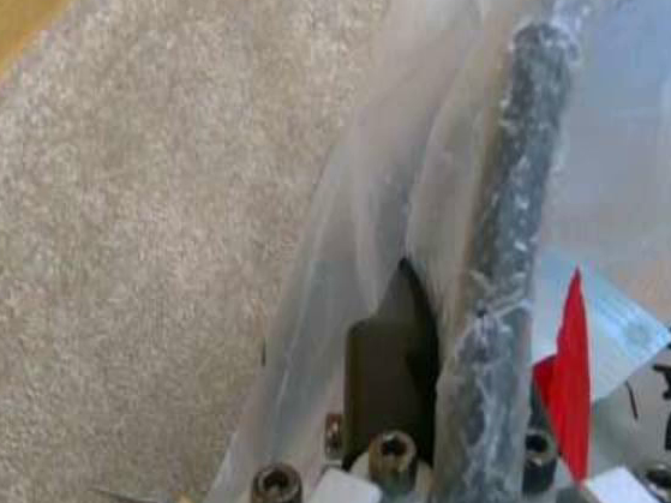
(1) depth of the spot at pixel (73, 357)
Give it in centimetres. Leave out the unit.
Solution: 39.8
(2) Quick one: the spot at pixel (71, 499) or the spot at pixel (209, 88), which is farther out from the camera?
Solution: spot at pixel (209, 88)
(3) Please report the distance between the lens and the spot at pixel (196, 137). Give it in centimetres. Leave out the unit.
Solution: 49.1
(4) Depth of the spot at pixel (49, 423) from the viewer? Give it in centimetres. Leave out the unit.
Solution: 37.8
